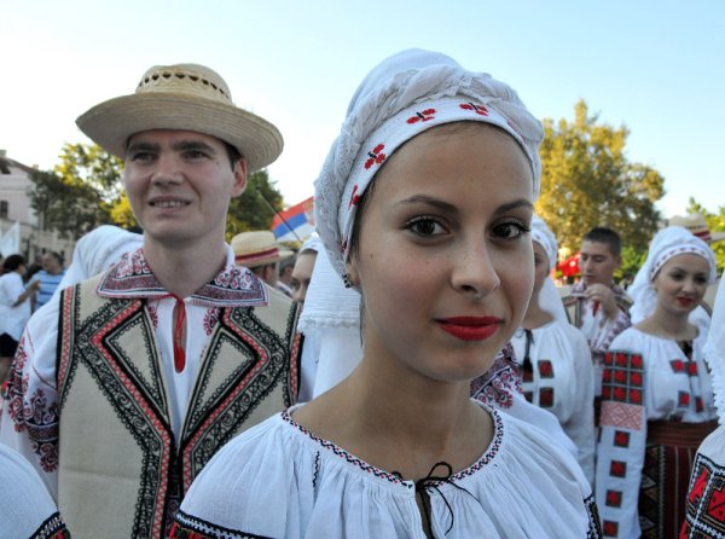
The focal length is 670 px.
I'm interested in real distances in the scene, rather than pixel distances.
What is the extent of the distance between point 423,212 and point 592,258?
494 centimetres

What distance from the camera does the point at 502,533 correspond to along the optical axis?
1.30 meters

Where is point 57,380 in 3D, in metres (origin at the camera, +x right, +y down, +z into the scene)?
(-0.99, 0.36, 2.18)

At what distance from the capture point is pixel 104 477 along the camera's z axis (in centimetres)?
208

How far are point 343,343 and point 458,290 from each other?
1.97ft

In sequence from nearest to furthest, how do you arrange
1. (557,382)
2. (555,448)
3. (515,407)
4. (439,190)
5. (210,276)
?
(439,190) < (555,448) < (515,407) < (210,276) < (557,382)

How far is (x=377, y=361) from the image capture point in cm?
133

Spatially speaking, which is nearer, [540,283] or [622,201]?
[540,283]

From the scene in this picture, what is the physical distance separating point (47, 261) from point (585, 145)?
22797 millimetres

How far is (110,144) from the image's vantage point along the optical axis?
256 cm

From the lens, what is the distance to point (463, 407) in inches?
57.1

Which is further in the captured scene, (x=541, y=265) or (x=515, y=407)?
(x=541, y=265)

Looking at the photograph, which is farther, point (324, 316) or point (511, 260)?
point (324, 316)

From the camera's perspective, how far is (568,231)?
2659 centimetres

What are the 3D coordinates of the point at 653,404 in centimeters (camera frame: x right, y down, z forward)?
(173, 80, 398)

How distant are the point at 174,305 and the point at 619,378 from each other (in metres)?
2.91

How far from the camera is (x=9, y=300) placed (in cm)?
909

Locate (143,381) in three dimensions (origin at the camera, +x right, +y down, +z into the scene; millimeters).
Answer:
(-701, 357, 2141)

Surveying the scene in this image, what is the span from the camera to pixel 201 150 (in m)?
2.37

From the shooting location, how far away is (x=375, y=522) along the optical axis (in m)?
1.19

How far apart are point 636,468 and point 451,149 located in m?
3.26

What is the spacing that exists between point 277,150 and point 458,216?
5.50 feet

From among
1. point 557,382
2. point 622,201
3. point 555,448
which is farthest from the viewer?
point 622,201
